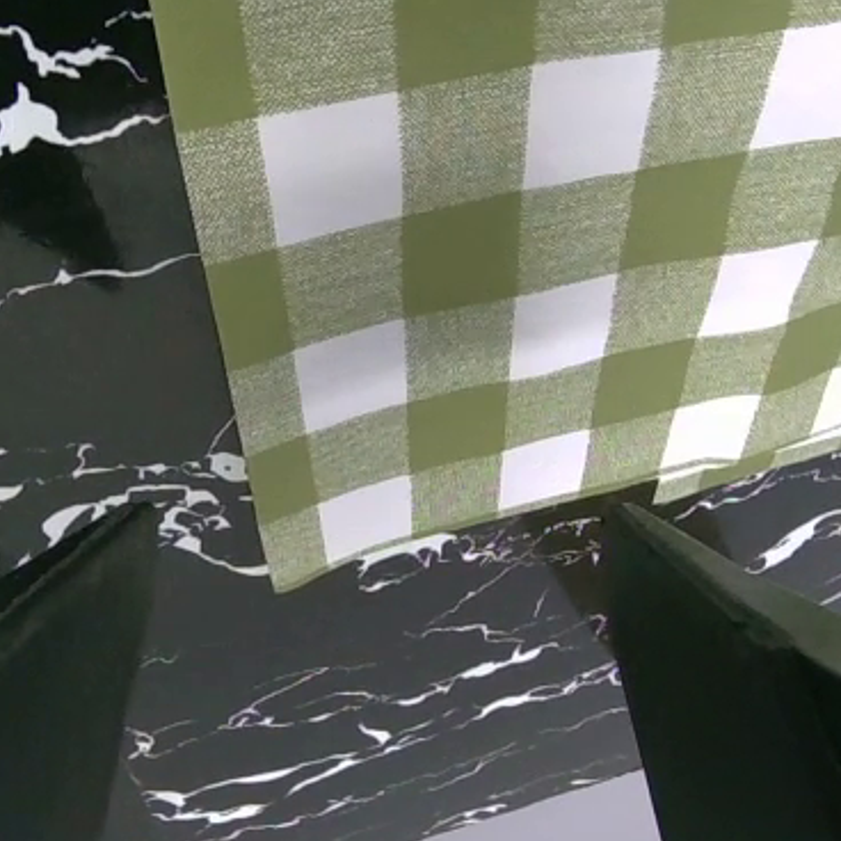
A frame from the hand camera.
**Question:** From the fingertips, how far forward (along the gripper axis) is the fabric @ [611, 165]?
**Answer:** 6.2 centimeters

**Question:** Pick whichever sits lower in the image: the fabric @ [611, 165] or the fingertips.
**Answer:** the fingertips

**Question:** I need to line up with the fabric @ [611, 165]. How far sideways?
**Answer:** right 4.5 centimeters

